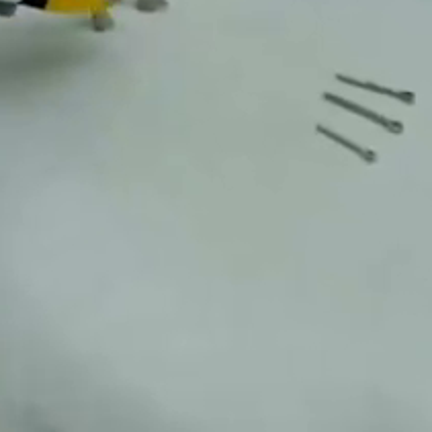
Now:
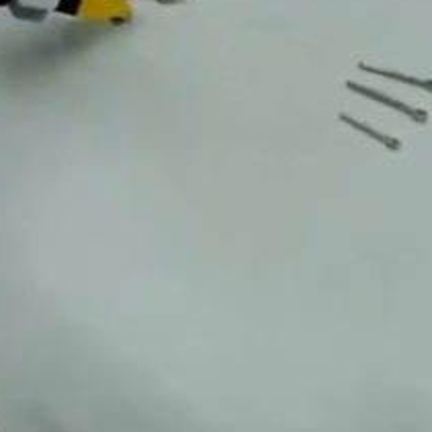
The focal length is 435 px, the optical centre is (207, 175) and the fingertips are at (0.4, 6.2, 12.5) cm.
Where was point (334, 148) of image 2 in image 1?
[315, 156]
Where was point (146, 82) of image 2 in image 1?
[128, 89]
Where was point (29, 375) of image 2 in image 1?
[21, 378]
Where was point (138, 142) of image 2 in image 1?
[119, 149]
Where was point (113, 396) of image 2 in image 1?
[99, 400]
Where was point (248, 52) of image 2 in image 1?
[228, 61]
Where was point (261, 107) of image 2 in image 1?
[240, 116]
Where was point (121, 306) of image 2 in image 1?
[104, 311]
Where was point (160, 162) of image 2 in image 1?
[141, 170]
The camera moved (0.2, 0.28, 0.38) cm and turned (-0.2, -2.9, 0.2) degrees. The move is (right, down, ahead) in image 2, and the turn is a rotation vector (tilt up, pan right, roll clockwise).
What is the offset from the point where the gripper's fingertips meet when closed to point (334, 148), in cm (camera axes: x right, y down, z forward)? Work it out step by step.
Same point in image 1: (315, 156)
Lens distortion: small
Corrected for the turn = (315, 156) rotated by (0.2, 2.9, -0.2) degrees = (339, 154)
Disparity in y = 154 − 148 = 6 px, too small to triangulate
Depth ≈ 21.9 cm
Right of the camera ≈ 6.6 cm
Down from the camera ≈ -1.4 cm
From the fingertips = (right, down, depth) − fingertips = (6.6, -1.4, 21.9) − (0.4, 6.2, 12.5) = (6.2, -7.6, 9.4) cm
Between the fingers? no
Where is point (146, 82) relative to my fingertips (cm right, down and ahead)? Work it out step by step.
Same point in image 1: (128, 89)
Lens distortion: small
Corrected for the turn = (128, 89) rotated by (0.2, 2.9, -0.2) degrees = (150, 88)
Disparity in y = 88 − 82 = 6 px, too small to triangulate
Depth ≈ 28.6 cm
Right of the camera = (x − centre x) × depth / focal length = (146 − 207) × 28.6 / 435 = -4.0 cm
Down from the camera = (y − centre y) × depth / focal length = (82 − 175) × 28.6 / 435 = -6.1 cm
From the fingertips = (right, down, depth) − fingertips = (-4.0, -6.1, 28.6) − (0.4, 6.2, 12.5) = (-4.4, -12.3, 16.1) cm
Between the fingers? no
